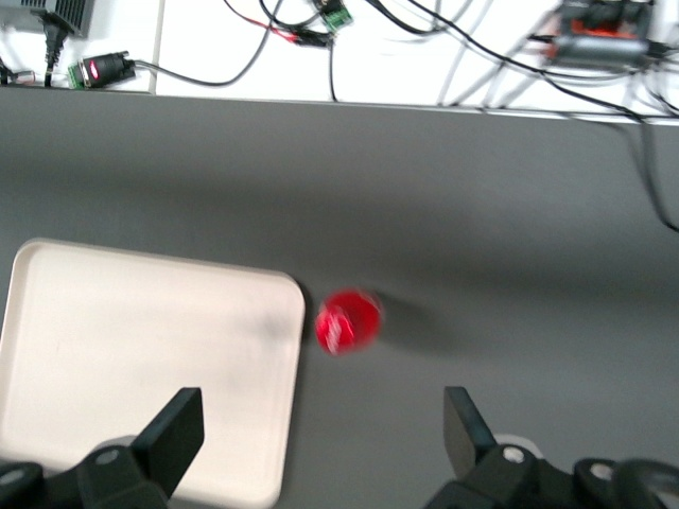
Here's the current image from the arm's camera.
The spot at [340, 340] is 16.4 cm above the table.
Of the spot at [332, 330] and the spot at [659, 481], the spot at [332, 330] is lower.
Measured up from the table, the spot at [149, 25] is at 0.0 cm.
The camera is 46.4 cm above the table.
